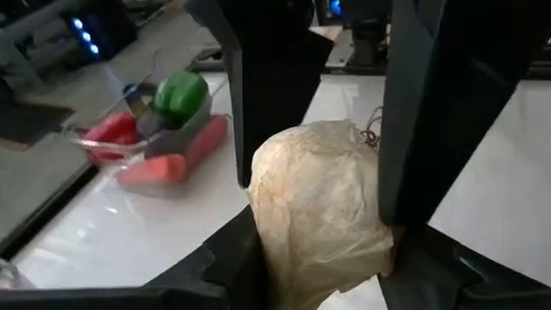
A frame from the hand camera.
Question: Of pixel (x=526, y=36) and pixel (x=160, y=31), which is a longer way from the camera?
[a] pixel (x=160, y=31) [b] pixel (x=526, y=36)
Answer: a

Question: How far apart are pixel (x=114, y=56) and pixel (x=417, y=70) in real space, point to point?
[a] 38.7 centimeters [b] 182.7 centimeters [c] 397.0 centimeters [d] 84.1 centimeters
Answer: c

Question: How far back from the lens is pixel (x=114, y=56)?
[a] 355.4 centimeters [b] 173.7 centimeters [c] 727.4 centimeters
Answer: a

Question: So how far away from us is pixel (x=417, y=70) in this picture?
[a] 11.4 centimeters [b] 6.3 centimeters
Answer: b

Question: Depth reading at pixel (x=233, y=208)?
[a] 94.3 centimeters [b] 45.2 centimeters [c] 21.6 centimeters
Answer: b

